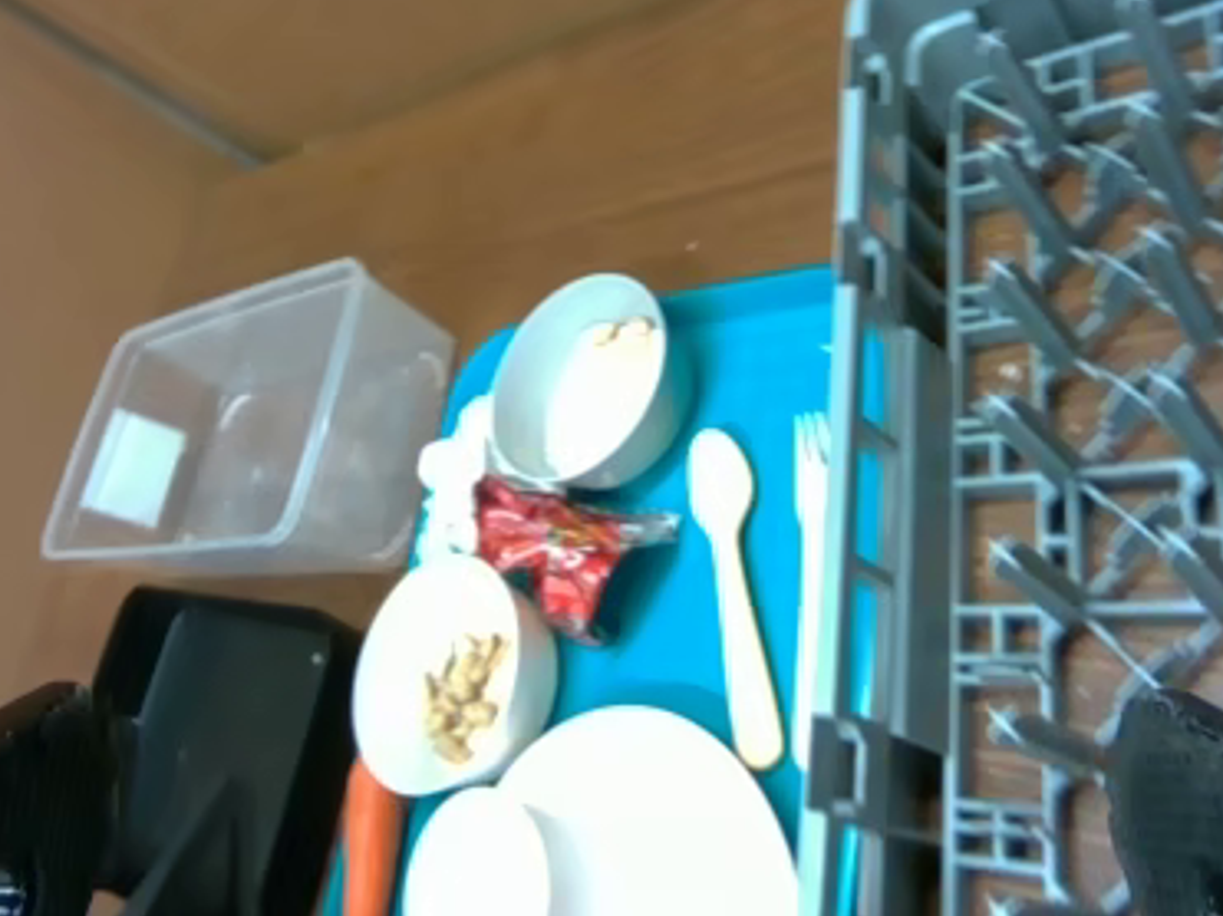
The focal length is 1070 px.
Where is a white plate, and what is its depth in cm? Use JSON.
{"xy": [660, 831], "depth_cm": 46.6}
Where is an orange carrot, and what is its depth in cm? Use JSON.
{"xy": [374, 812], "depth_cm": 55.8}
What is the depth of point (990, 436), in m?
0.434
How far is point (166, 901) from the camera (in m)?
0.376
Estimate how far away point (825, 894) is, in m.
0.325
